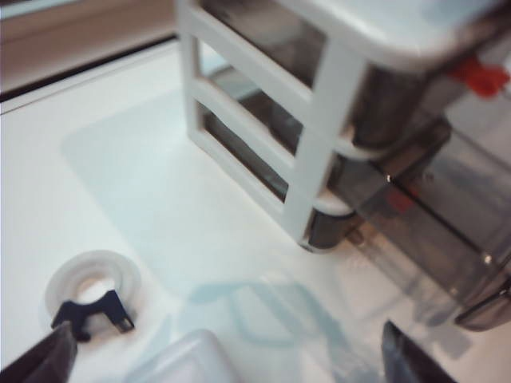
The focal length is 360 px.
Prompt: how far the small black clip @ (93, 313) from gripper fingers
Give it in inches.
Response: Distance is 5.7 inches.

Prompt: what's the in-plane offset to the drawer @ (319, 144) from the tool tip's line
Give it in inches.
Response: Shift it 1.5 inches right and 0.4 inches up.

Prompt: What distance lies between the case @ (188, 359) and the tips of the gripper (inches)?
Response: I estimate 5.0 inches.

Prompt: With 8 inches more along my pointing direction, would I still be short of the drawer @ (319, 144)?
Response: No

